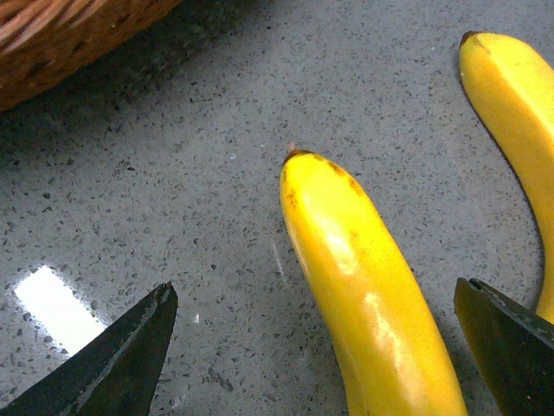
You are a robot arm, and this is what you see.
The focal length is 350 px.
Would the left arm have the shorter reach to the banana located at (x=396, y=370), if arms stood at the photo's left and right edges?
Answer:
no
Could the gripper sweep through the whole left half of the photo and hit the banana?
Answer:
no
